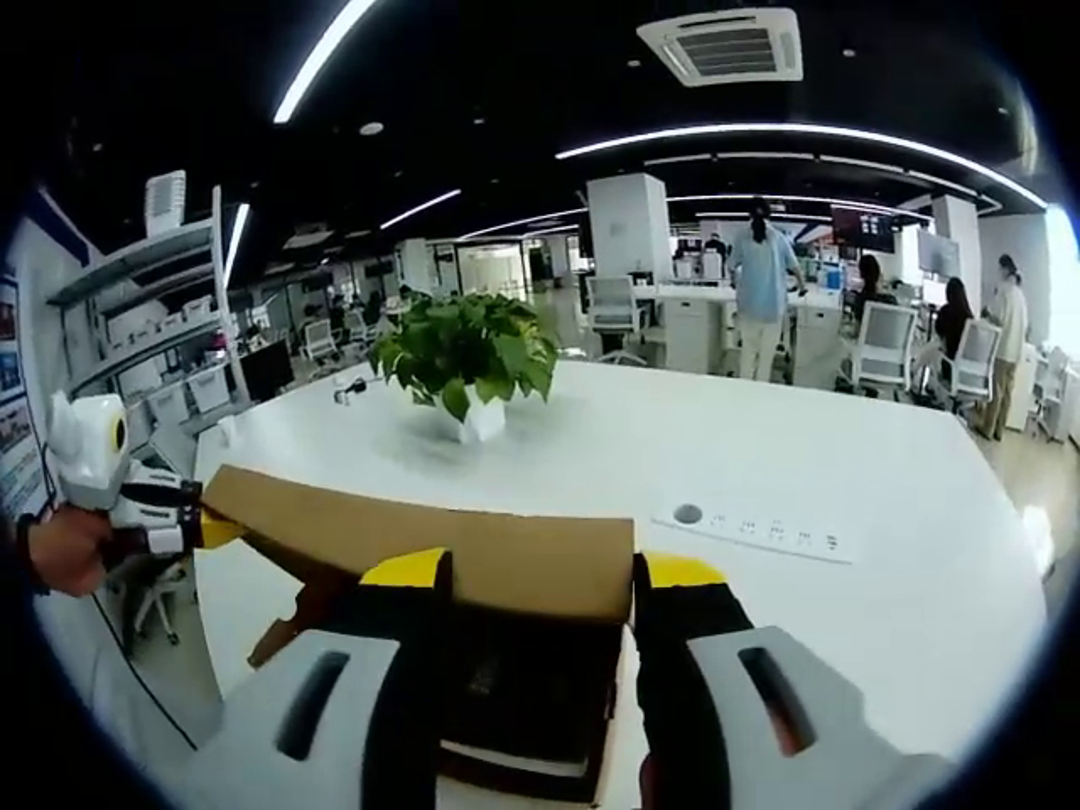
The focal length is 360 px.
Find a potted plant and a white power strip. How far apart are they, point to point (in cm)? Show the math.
Potted plant: pixel (469, 350), depth ≈ 60.6 cm
White power strip: pixel (785, 535), depth ≈ 35.0 cm
Difference in the image plane ≈ 50.6 cm
Depth difference = 60.6 - 35.0 = 25.6 cm
Total distance = √(difference in the image plane² + depth difference²) = √(50.6² + 25.6²) = 56.7 cm
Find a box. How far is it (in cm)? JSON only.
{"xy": [542, 583], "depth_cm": 9.9}
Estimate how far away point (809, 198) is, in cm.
366.5
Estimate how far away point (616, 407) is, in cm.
79.4
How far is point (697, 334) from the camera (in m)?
2.82
